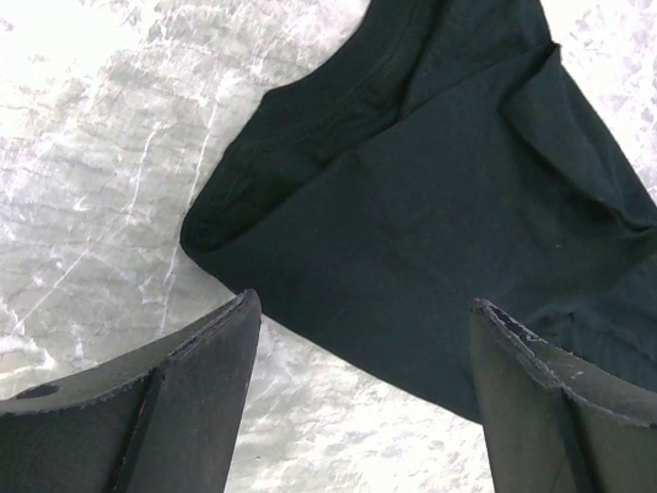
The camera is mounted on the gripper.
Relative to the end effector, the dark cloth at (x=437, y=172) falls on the right.
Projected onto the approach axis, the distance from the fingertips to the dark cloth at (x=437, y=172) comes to 13.4 cm.
